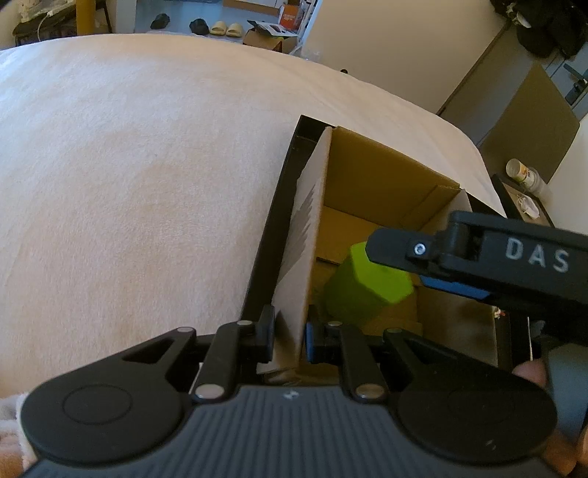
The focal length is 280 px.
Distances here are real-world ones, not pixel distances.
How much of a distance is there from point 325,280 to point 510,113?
2.489 feet

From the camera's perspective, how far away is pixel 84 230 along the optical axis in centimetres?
19.8

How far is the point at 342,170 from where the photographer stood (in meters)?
0.240

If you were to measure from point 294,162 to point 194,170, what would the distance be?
0.373 feet

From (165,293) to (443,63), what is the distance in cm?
166.1

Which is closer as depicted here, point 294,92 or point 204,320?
point 204,320

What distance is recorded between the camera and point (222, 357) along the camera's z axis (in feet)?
0.243

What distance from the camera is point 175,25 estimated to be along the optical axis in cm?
128.9

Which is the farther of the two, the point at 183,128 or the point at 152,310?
the point at 183,128

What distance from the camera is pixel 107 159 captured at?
0.785 ft

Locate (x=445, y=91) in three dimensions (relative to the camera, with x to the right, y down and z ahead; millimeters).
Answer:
(903, -915, 1246)

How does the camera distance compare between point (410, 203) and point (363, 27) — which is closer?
point (410, 203)

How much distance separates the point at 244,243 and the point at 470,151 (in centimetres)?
56.6

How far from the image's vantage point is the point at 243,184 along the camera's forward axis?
0.274 meters

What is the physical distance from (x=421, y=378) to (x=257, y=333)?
0.065 metres

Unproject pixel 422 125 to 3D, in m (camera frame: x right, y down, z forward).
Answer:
(0.267, -0.248, 0.481)

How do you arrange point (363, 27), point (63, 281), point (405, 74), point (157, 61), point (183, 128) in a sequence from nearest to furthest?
point (63, 281), point (183, 128), point (157, 61), point (363, 27), point (405, 74)

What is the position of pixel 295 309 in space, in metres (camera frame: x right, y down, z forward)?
(0.001, 0.030, 0.131)

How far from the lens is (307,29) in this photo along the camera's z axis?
1.094 metres

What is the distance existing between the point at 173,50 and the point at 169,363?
0.535m

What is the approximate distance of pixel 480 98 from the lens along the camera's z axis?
3.368 feet

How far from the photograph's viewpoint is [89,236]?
197 millimetres

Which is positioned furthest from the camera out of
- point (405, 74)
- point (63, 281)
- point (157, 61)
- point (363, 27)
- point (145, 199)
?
point (405, 74)
